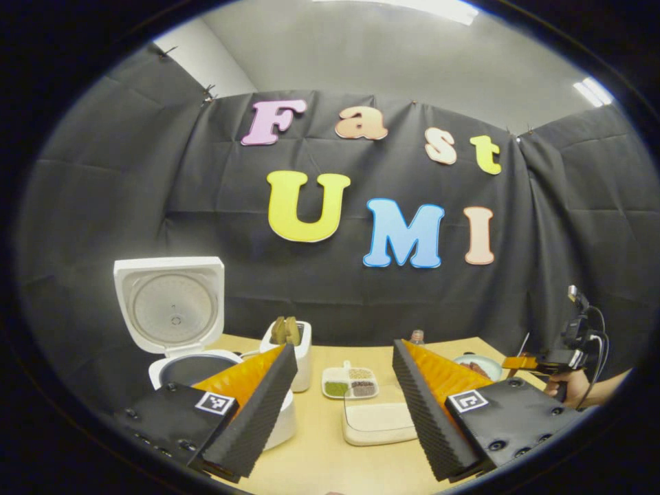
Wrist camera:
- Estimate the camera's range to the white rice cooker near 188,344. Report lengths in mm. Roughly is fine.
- Approx. 429 millimetres
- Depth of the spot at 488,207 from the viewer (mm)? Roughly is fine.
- Approx. 884 millimetres
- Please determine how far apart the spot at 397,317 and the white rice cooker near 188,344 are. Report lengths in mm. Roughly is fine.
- Approx. 840 millimetres
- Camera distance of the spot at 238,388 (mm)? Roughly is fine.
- Approx. 82 millimetres
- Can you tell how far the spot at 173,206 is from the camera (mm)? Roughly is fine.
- Approx. 861 millimetres
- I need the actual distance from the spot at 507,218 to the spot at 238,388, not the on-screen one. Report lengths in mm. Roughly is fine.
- Approx. 1301 millimetres
